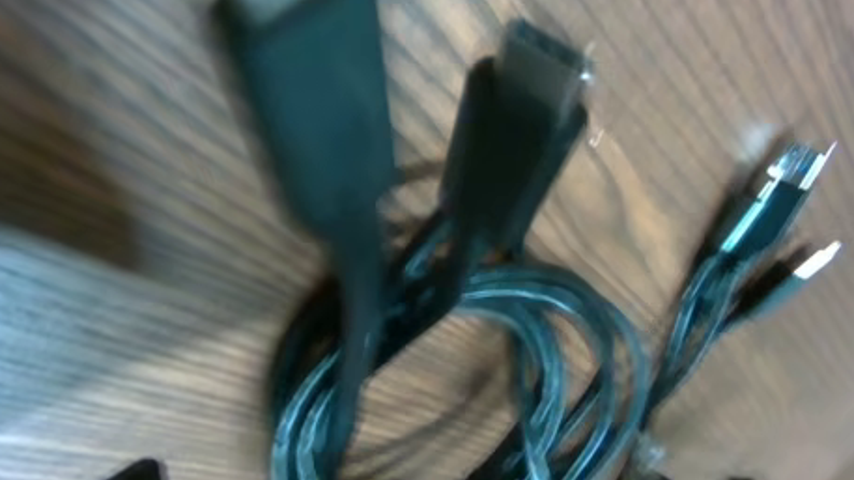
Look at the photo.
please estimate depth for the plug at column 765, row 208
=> 209 millimetres
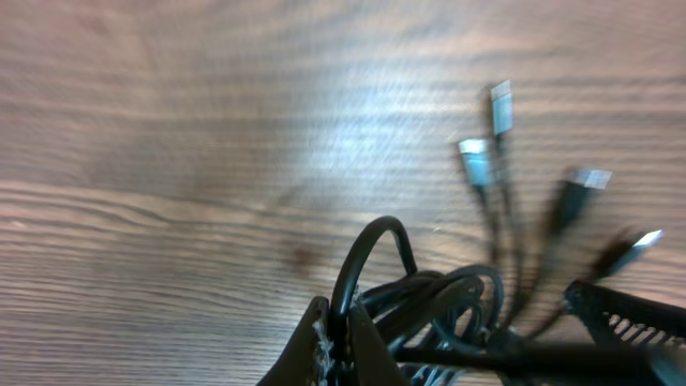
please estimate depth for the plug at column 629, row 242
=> 238 millimetres
